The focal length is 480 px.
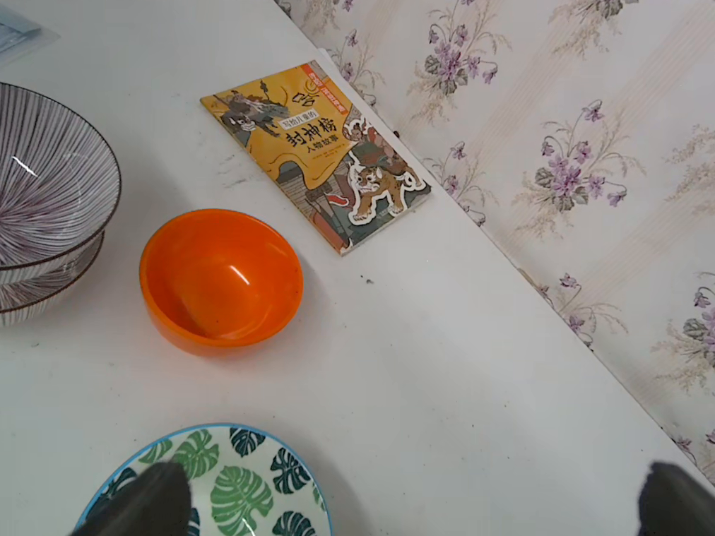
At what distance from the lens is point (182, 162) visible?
1.548ft

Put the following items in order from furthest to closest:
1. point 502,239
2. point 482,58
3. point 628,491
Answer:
point 502,239 → point 482,58 → point 628,491

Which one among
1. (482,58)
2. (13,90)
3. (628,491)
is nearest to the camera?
(13,90)

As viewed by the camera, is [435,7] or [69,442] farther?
[435,7]

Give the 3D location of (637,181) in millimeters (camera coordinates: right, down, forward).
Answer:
(316, -91, 498)

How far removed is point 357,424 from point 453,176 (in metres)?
0.37

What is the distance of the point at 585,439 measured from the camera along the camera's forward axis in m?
0.48

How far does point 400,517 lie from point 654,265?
1.252 feet

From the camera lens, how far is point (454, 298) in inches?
20.41

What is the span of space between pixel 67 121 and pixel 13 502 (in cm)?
19.8

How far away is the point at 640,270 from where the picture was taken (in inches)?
20.72

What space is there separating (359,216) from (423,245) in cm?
8.4

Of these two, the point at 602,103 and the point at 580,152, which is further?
the point at 580,152

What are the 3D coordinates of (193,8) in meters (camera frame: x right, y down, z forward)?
(-0.213, -0.321, 0.622)

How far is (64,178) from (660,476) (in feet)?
1.06

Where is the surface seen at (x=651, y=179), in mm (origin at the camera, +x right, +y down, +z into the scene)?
(327, -92, 488)

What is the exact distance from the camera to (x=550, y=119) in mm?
539

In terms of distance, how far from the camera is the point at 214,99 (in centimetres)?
53.3

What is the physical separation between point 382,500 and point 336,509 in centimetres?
3.7

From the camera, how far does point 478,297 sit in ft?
1.75

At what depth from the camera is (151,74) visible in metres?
0.52

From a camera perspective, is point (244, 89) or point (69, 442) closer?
point (69, 442)

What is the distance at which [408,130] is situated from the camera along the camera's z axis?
67.4 centimetres
